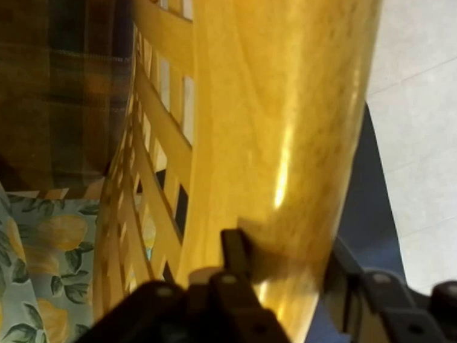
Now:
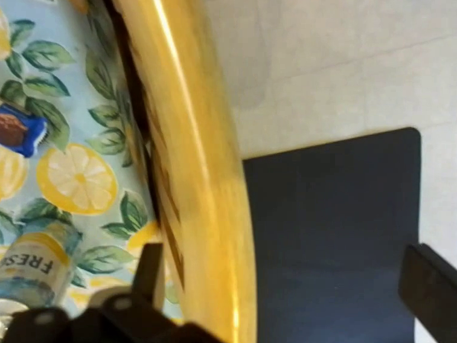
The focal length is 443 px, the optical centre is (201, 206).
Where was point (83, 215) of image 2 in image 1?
out of view
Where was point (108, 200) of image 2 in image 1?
out of view
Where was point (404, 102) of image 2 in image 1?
hidden
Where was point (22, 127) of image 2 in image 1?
out of view
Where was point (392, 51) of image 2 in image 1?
hidden
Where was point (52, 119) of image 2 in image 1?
out of view
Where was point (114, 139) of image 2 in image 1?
out of view
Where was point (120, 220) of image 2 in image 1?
out of view
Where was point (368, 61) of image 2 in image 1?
hidden
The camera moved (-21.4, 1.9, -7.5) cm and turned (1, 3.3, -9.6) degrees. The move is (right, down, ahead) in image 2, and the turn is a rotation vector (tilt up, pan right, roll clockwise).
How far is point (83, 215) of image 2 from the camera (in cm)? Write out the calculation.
Same point in image 1: out of view, so can't triangulate
Depth ~ 45.2 cm
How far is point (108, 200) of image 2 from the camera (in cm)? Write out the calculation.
Same point in image 1: out of view, so can't triangulate
Depth ~ 44.4 cm
